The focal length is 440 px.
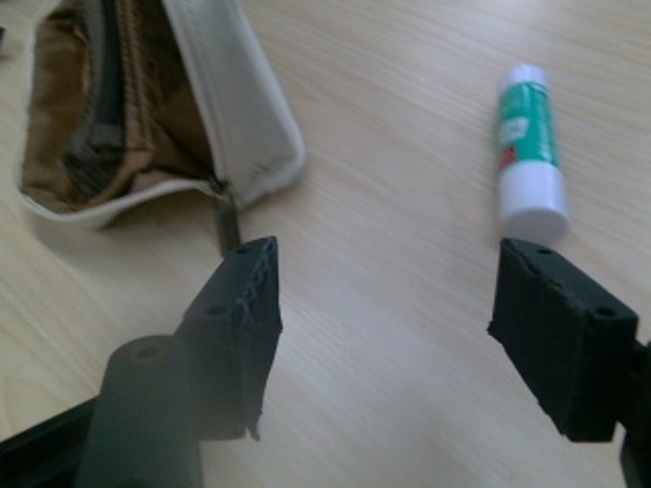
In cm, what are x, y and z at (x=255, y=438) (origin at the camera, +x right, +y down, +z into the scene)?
(-2.3, 6.4, 14.7)

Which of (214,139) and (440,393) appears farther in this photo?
(214,139)

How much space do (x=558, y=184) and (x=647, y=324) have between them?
2.47 inches

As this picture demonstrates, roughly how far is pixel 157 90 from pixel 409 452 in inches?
6.93

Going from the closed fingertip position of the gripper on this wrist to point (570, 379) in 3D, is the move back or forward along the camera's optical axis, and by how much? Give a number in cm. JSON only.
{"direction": "back", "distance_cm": 4.0}

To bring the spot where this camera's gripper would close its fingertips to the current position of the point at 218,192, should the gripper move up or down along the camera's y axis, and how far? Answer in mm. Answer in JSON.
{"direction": "up", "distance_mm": 29}

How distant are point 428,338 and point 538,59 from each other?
20.0 cm

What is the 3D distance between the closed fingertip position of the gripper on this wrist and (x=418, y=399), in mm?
64

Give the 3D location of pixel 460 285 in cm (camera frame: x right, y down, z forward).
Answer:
(5.5, 1.7, 17.6)

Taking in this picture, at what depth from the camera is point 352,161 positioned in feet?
0.729

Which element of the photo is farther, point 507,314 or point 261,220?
point 261,220

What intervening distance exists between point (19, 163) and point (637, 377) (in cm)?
28.0

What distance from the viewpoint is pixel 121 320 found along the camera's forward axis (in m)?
0.181

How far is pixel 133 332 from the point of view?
0.581 ft

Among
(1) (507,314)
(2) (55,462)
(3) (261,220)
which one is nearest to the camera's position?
(2) (55,462)

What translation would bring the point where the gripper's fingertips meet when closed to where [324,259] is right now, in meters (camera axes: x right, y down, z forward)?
(-0.015, 0.000, 0.077)

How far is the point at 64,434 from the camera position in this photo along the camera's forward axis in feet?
0.210

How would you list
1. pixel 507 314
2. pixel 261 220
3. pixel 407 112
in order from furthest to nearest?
pixel 407 112
pixel 261 220
pixel 507 314

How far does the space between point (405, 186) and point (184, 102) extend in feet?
0.347

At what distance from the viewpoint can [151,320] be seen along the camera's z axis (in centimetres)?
18.0

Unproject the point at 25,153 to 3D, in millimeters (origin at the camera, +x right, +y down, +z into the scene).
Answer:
(-145, -44, 220)

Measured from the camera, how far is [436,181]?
8.26 inches

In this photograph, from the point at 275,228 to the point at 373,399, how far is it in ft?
0.285

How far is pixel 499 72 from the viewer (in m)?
0.258

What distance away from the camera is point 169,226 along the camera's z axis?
207mm

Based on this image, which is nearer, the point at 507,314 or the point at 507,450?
the point at 507,314

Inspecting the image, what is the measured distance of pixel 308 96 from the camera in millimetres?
257
